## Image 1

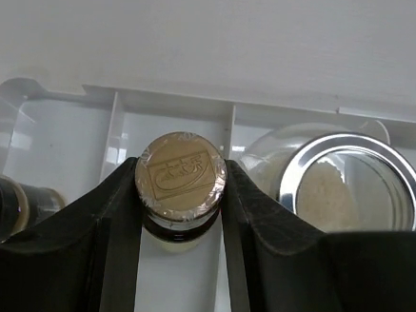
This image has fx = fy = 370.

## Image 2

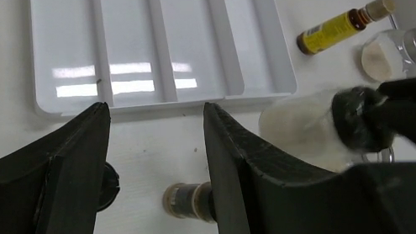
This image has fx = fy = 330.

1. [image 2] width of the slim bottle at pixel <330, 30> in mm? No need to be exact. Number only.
37
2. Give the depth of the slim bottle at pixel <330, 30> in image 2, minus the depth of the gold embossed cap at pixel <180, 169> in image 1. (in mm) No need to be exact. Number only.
410
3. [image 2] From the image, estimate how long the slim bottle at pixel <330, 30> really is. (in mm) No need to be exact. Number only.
154
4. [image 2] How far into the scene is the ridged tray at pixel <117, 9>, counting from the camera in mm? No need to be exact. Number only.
437
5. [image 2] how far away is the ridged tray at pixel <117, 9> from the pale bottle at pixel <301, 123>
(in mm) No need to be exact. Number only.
265
